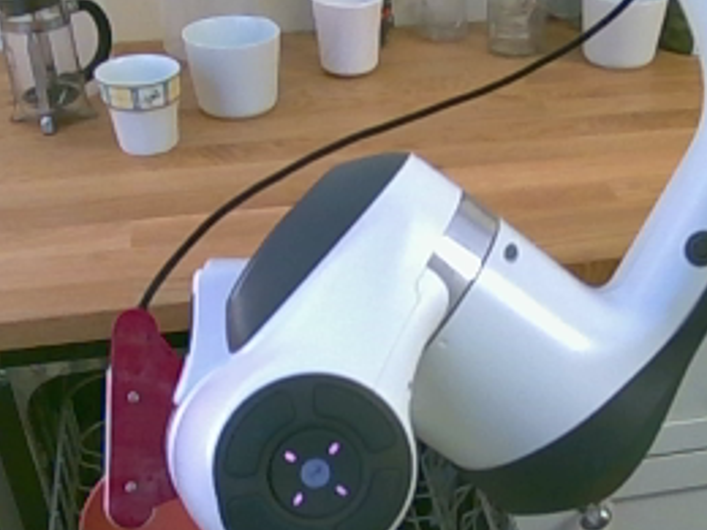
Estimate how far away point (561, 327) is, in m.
0.433
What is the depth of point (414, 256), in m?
0.409
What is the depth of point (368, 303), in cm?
39.5
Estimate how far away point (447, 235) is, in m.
0.419
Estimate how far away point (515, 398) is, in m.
0.430
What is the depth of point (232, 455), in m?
0.370
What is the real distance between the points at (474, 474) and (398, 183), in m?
0.131
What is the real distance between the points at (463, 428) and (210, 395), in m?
0.105
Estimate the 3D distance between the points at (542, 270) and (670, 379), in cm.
6.9
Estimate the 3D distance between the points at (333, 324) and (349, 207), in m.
0.054
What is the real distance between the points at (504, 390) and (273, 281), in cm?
10.1
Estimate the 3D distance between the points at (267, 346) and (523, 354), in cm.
10.3
